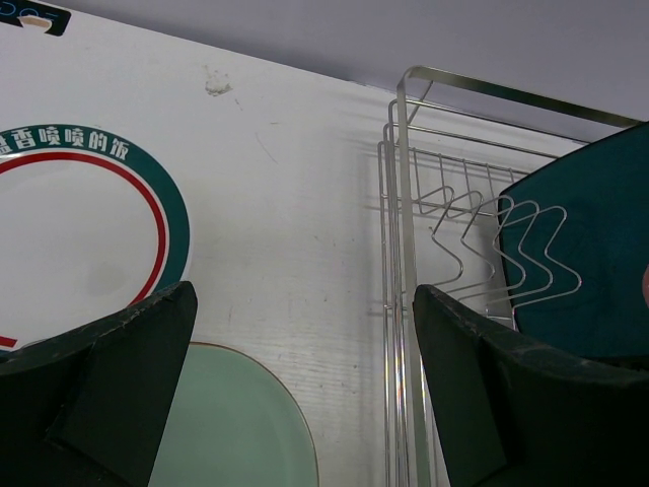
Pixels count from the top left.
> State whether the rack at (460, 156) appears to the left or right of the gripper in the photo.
right
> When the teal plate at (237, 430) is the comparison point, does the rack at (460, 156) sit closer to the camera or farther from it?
farther
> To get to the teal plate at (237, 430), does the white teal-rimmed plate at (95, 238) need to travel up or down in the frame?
down
